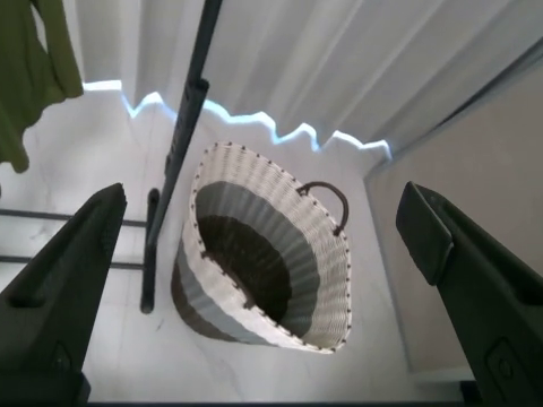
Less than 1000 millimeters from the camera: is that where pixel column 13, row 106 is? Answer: Yes.
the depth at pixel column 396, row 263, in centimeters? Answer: That's 143.9 centimeters.
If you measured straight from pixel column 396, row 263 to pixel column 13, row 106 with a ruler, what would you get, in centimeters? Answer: approx 131.3 centimeters
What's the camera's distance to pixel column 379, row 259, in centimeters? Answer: 149.1 centimeters.
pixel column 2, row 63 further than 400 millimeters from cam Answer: Yes.
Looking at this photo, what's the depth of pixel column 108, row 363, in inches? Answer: Approximately 37.5 inches.
